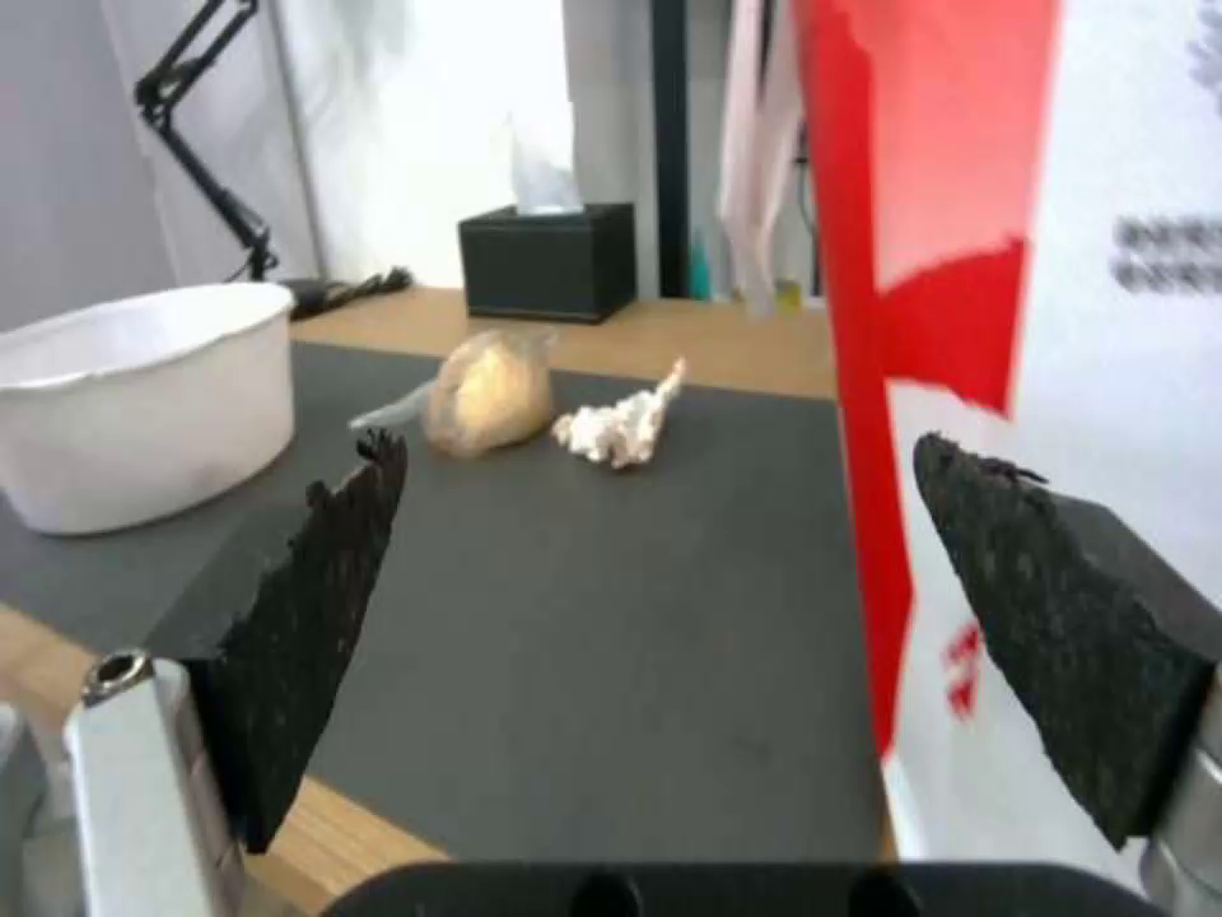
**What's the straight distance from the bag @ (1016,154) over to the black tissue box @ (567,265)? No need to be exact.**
It's about 64 cm.

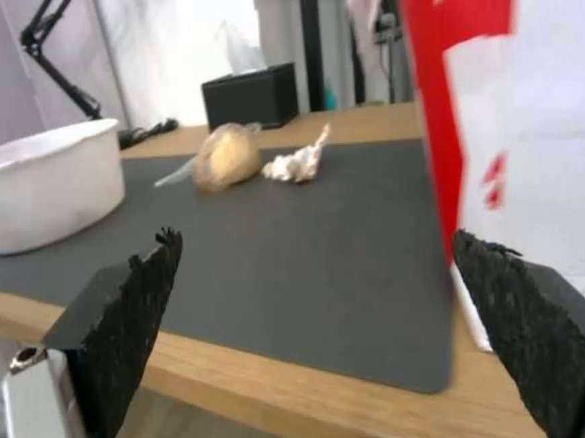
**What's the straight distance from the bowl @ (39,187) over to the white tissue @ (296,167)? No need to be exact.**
It's about 33 cm.

